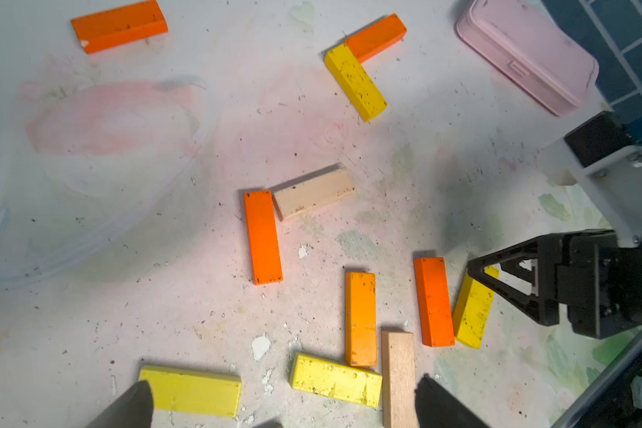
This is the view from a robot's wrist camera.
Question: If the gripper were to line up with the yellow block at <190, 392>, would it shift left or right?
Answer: left

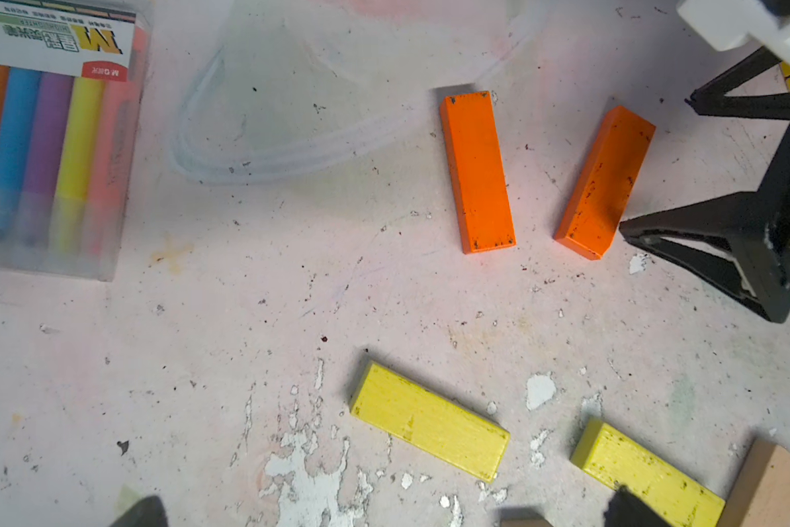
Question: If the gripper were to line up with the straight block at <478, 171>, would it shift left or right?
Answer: right

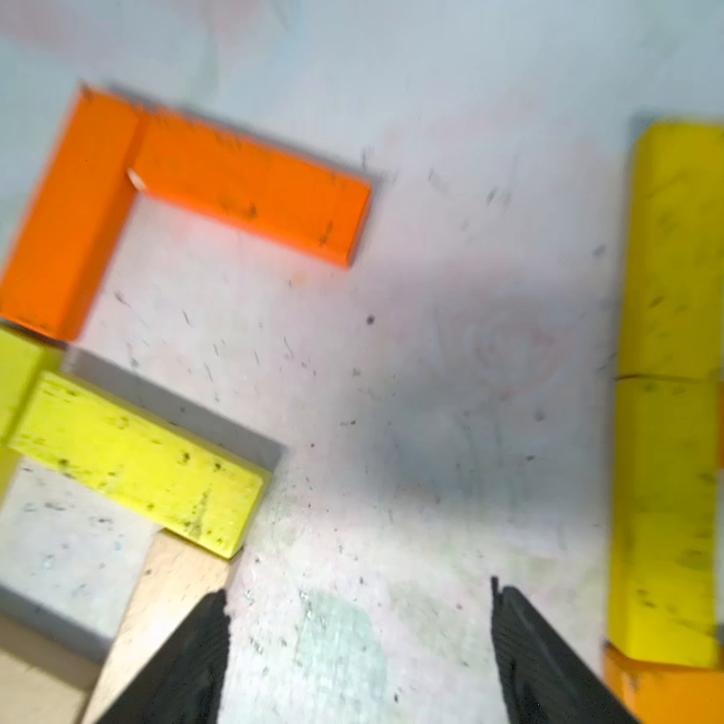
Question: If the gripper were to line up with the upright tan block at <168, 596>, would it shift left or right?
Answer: left

